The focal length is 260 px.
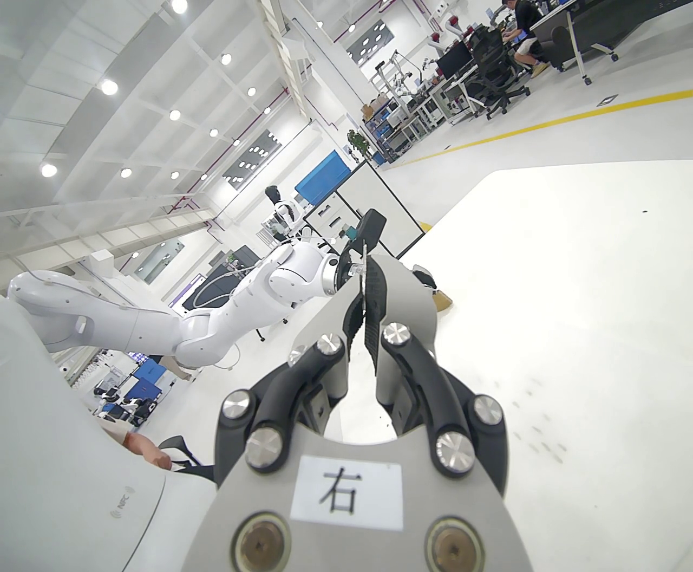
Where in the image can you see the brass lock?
[442,298]

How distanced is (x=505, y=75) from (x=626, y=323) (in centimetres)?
496.7

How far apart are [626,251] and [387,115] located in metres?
6.773

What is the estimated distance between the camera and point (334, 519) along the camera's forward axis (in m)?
0.054

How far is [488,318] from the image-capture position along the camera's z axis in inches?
14.16

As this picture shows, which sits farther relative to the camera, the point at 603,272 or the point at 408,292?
the point at 603,272

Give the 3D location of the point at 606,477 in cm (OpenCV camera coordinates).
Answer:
(18.6, 14.9, 16.8)

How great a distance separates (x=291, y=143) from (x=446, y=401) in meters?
7.272

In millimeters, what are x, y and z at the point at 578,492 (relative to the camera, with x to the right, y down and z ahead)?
(170, 164, 175)

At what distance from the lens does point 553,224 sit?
38.9 cm

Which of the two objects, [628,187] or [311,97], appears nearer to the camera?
[628,187]

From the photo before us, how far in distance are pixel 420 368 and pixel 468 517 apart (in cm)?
3.8

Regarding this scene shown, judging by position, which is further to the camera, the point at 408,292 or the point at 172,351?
the point at 172,351

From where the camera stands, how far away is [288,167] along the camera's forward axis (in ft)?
21.189

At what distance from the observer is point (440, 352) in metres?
0.382

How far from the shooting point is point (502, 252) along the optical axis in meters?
0.434

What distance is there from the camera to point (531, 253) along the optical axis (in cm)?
38.2

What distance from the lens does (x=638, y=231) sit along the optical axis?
279 mm
